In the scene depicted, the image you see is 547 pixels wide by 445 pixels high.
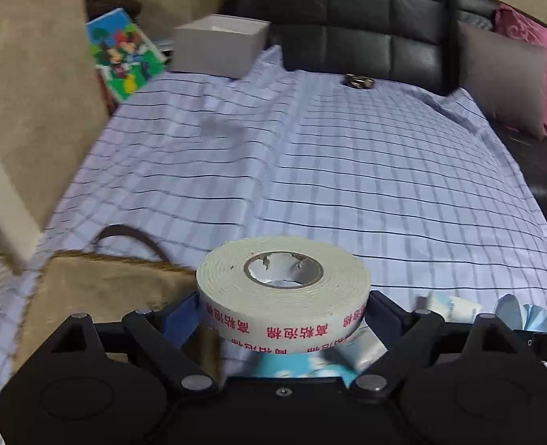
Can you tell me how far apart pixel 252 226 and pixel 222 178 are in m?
0.09

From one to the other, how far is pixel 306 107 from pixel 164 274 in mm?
531

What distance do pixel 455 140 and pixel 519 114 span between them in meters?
0.47

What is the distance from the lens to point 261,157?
1.406ft

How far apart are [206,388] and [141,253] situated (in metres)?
0.31

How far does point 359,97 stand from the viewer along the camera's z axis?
728mm

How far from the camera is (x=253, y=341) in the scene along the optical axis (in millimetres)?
109

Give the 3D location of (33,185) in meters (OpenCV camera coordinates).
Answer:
(-0.447, -0.069, 0.415)

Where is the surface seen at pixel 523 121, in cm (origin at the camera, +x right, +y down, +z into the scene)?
(85.5, -35.3, 70.2)

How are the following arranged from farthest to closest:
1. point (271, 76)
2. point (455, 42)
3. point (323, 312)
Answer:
1. point (455, 42)
2. point (271, 76)
3. point (323, 312)

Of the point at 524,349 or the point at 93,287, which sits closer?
the point at 524,349

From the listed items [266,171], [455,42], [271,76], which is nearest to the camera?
[266,171]

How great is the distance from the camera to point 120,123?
0.59m

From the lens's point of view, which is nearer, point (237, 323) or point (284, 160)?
point (237, 323)

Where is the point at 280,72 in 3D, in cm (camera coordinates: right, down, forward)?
(1.5, -40.9, 73.7)

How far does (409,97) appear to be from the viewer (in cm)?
79.7

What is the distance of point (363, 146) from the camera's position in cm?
52.0

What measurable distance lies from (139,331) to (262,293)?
54mm

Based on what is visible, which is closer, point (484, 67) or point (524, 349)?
point (524, 349)

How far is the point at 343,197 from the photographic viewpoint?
1.404ft

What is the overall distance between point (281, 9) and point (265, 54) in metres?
0.31

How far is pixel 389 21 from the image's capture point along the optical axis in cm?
84.6

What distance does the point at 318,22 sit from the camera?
898 mm
